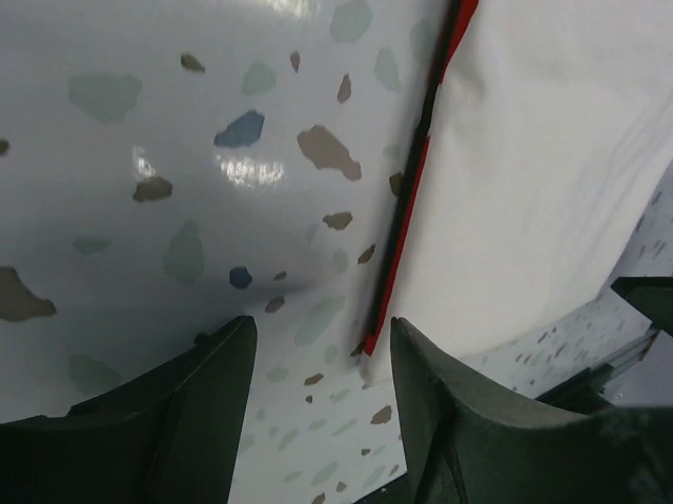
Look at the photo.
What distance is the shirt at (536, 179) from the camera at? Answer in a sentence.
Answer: The shirt at (536, 179) sits 19.0 cm from the camera.
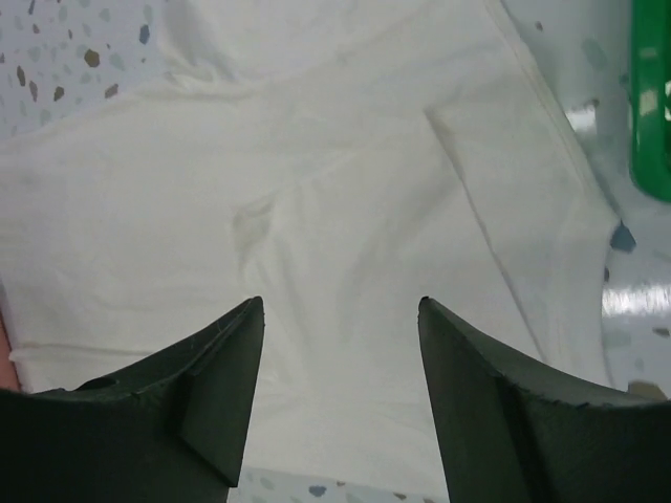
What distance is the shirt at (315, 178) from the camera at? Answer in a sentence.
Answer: The shirt at (315, 178) sits 31.2 cm from the camera.
